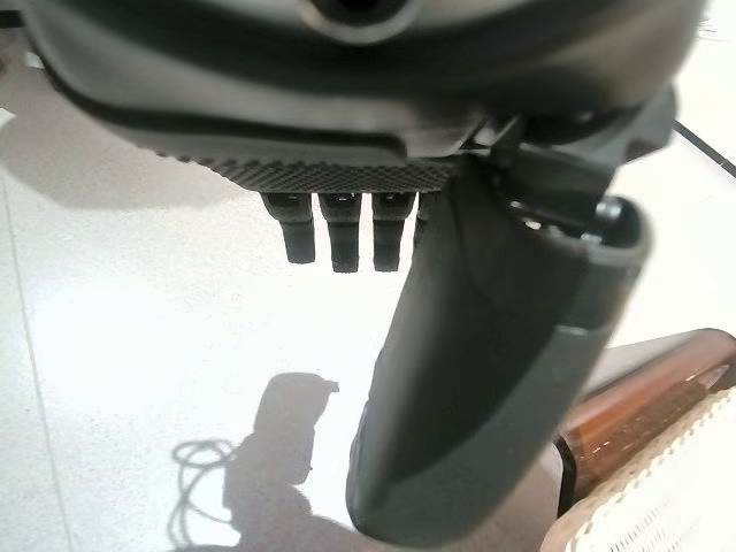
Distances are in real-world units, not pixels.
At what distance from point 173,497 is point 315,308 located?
1.187ft

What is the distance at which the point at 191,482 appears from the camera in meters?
0.554

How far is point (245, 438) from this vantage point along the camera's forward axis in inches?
23.48

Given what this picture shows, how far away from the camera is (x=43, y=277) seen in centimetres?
63.9

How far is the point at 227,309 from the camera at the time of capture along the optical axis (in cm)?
68.8

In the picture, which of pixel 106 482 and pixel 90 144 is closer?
pixel 106 482

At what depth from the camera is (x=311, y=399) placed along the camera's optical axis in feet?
2.122

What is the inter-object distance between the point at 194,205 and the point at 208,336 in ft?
0.954

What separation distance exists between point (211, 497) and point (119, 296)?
1.223ft

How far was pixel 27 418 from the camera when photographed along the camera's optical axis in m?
0.543

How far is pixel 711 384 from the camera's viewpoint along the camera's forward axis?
320 millimetres

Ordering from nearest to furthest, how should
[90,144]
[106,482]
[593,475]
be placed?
[593,475], [106,482], [90,144]

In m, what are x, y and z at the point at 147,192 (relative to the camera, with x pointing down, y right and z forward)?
(-0.165, -0.472, 0.765)

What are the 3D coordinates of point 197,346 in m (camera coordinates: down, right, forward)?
(0.128, -0.312, 0.646)

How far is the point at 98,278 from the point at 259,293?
0.904 ft

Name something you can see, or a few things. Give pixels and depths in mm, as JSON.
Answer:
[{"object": "dark brown box", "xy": [645, 398], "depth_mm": 301}]

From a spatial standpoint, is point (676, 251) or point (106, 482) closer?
point (106, 482)

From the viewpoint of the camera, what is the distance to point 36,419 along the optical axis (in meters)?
0.545
